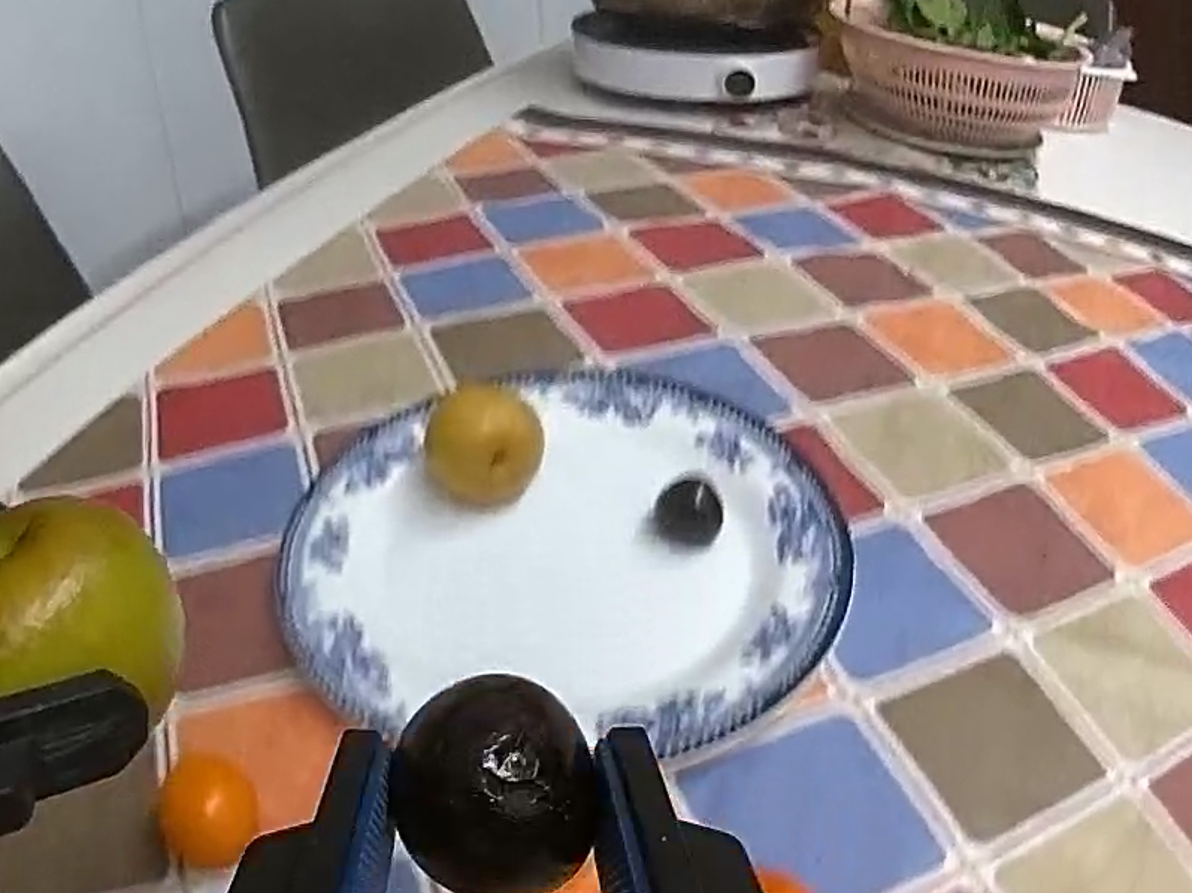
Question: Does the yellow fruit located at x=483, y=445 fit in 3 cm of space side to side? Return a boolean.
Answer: False

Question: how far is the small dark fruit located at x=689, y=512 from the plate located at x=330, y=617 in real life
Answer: 13.9 cm.

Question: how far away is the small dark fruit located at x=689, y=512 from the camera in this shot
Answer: 34.4 cm.

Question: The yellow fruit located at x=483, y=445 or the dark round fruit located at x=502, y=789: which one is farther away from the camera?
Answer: The yellow fruit.

